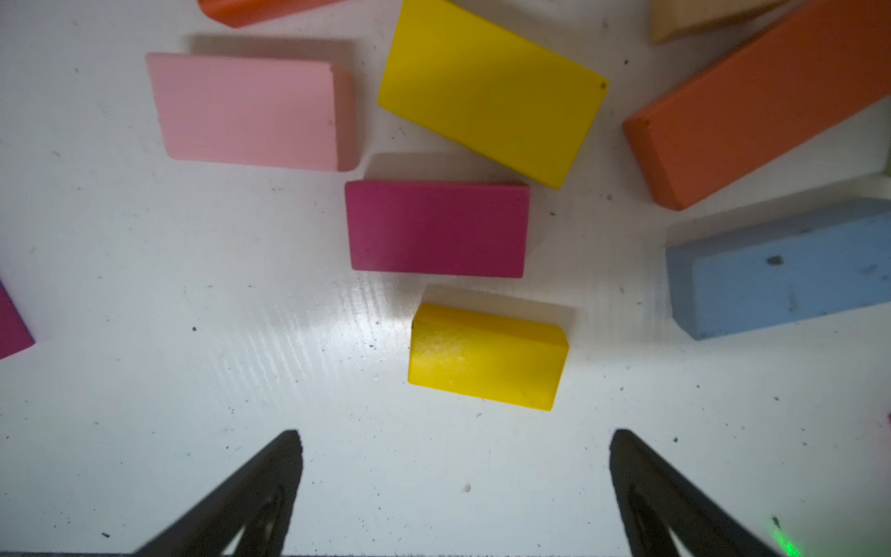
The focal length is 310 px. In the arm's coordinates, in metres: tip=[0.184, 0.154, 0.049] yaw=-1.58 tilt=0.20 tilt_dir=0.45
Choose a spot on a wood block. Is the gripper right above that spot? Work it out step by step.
Wood block: pixel (812, 70)
Going straight down, the gripper lands at: (461, 387)
Error right in the image ≈ 0.094 m
Error up in the image ≈ 0.101 m
Image right, in the arm's axes = (cos(yaw), sin(yaw)) = (cos(-1.58), sin(-1.58)) = (-0.009, -1.000)
Image up, in the arm's axes = (-sin(yaw), cos(yaw)) = (1.000, -0.009)
Move = error right * image right + error up * image up = 0.094 * (-0.009, -1.000) + 0.101 * (1.000, -0.009) = (0.100, -0.095) m
Target = tip + move = (0.184, 0.154) + (0.100, -0.095) = (0.284, 0.059) m
Distance to move = sqrt(0.100^2 + (-0.095)^2) = 0.138 m
Lined up (within 0.02 m)? 0.138 >= 0.02, so no
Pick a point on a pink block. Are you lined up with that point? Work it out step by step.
Pink block: pixel (242, 111)
Going straight down, the gripper lands at: (461, 387)
Error right in the image ≈ -0.069 m
Error up in the image ≈ 0.092 m
Image right, in the arm's axes = (cos(yaw), sin(yaw)) = (cos(-1.58), sin(-1.58)) = (-0.009, -1.000)
Image up, in the arm's axes = (-sin(yaw), cos(yaw)) = (1.000, -0.009)
Move = error right * image right + error up * image up = -0.069 * (-0.009, -1.000) + 0.092 * (1.000, -0.009) = (0.093, 0.068) m
Target = tip + move = (0.184, 0.154) + (0.093, 0.068) = (0.277, 0.222) m
Distance to move = sqrt(0.093^2 + 0.068^2) = 0.115 m
Lined up (within 0.02 m)? 0.115 >= 0.02, so no
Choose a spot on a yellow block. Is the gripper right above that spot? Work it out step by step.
Yellow block: pixel (471, 82)
Going straight down, the gripper lands at: (461, 387)
Error right in the image ≈ 0.002 m
Error up in the image ≈ 0.099 m
Image right, in the arm's axes = (cos(yaw), sin(yaw)) = (cos(-1.58), sin(-1.58)) = (-0.009, -1.000)
Image up, in the arm's axes = (-sin(yaw), cos(yaw)) = (1.000, -0.009)
Move = error right * image right + error up * image up = 0.002 * (-0.009, -1.000) + 0.099 * (1.000, -0.009) = (0.099, -0.003) m
Target = tip + move = (0.184, 0.154) + (0.099, -0.003) = (0.283, 0.151) m
Distance to move = sqrt(0.099^2 + (-0.003)^2) = 0.099 m
Lined up (within 0.02 m)? 0.099 >= 0.02, so no
